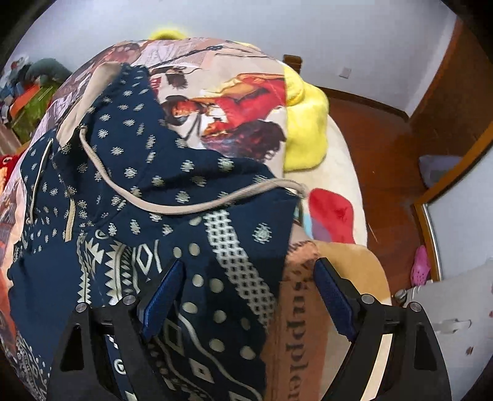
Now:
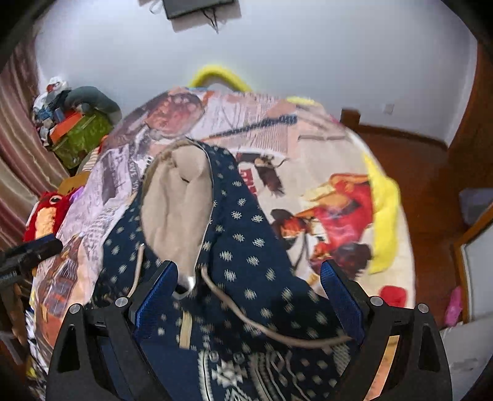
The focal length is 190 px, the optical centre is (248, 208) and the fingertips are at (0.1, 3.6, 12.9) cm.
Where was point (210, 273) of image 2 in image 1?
[88, 136]
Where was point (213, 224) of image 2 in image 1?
[102, 95]
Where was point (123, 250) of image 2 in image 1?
[39, 153]
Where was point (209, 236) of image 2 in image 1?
[96, 103]
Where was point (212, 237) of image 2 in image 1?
[98, 104]
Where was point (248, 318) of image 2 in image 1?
[113, 182]
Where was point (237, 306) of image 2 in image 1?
[104, 168]
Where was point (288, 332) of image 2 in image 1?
[152, 195]
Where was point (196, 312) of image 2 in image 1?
[71, 182]
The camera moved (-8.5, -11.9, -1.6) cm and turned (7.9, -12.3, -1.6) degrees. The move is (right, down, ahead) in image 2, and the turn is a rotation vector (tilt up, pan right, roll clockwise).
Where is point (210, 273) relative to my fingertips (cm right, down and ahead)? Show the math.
In image 1: (88, 136)
Lens distortion: too large to triangulate
Depth by eye ≈ 17.7 cm
Right of the camera ≈ -3.8 cm
Down from the camera ≈ 6.4 cm
From the fingertips = (right, down, depth) - fingertips = (-3.8, 6.4, 17.7) - (0.1, 3.6, 12.9) = (-3.9, 2.8, 4.8) cm
Between the fingers? no
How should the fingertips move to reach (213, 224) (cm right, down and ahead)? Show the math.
In image 1: (102, 95)
Lens distortion: too large to triangulate
Depth by eye ≈ 19.3 cm
Right of the camera ≈ -3.7 cm
Down from the camera ≈ 1.7 cm
From the fingertips = (right, down, depth) - fingertips = (-3.7, 1.7, 19.3) - (0.1, 3.6, 12.9) = (-3.8, -1.9, 6.4) cm
Between the fingers? no
